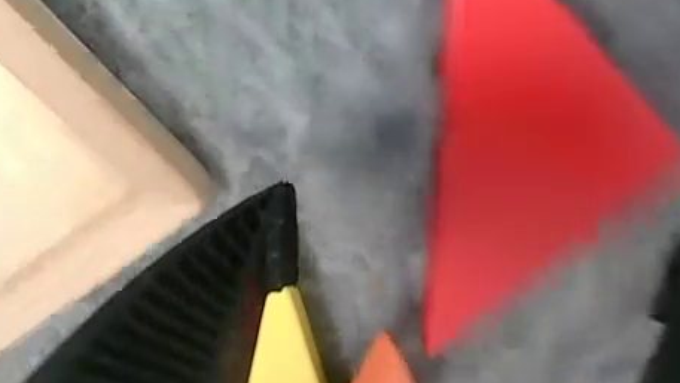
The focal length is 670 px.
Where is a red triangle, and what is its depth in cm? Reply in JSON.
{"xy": [531, 114], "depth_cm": 12.6}
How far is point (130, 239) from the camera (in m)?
0.13
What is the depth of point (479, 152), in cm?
12.9
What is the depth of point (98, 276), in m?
0.14
